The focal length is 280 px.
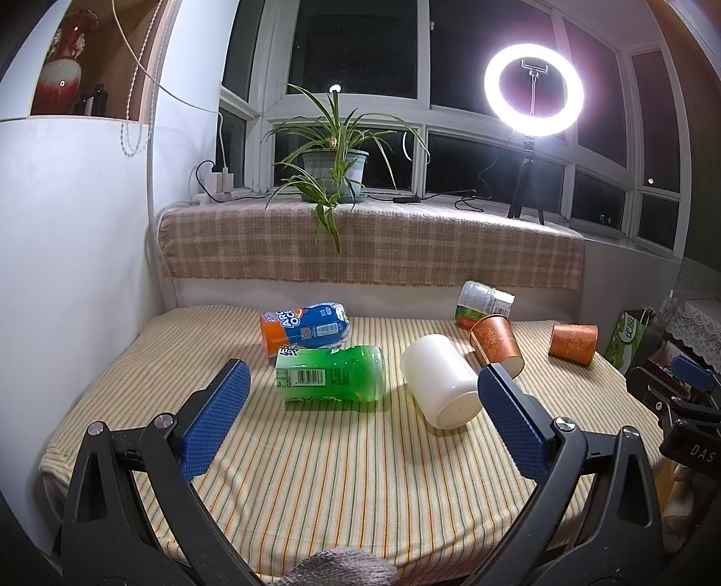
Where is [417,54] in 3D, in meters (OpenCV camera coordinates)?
(0.263, -1.074, 0.934)

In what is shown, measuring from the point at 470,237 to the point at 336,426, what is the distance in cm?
39.2

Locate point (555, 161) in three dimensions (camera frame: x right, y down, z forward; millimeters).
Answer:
(1082, -689, 1144)

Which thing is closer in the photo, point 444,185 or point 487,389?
point 487,389

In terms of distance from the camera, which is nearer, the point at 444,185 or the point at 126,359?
the point at 126,359

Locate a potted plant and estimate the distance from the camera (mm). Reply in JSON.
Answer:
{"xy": [334, 174], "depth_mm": 424}

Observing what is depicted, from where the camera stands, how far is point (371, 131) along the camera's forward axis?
1.11m

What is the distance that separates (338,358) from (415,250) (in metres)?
0.27

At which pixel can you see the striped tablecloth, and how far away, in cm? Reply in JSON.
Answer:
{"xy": [338, 473], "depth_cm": 21.5}

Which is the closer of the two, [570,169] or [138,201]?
[138,201]

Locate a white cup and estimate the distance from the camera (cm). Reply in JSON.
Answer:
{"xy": [440, 388], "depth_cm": 25.5}

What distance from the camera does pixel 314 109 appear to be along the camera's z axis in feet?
3.36

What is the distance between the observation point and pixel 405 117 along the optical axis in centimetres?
105.5

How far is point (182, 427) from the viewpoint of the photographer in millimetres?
61

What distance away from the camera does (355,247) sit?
1.594 feet

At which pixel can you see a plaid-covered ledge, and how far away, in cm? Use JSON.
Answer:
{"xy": [370, 248], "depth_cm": 48.6}

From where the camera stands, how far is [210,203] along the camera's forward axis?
591 millimetres

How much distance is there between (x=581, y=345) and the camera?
0.34 m

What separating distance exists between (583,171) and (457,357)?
166.3 cm

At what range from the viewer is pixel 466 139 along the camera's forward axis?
3.678 ft

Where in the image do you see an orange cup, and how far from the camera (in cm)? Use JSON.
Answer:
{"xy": [496, 345], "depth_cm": 34.4}

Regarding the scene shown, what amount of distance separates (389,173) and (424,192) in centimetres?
18.1
